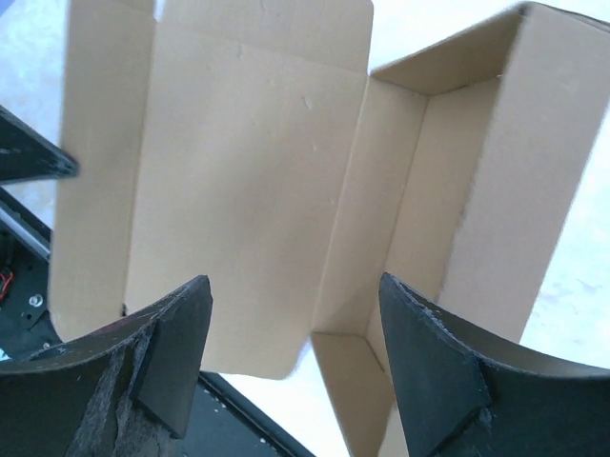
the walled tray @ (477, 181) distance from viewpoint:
18.7 cm
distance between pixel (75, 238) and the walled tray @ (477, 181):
30.4 cm
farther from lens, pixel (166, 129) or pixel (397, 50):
pixel (397, 50)
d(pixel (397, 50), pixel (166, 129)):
30.0 cm
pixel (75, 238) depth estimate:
30.7 cm
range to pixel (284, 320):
38.0 cm
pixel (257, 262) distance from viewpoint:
35.6 cm
